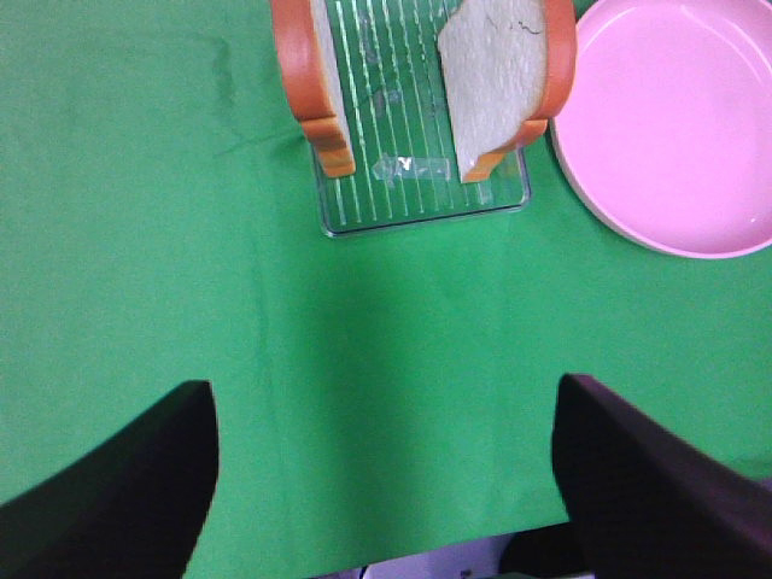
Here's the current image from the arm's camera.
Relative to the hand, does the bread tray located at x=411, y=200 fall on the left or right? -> right
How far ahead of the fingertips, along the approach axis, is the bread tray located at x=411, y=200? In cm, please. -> 30.1
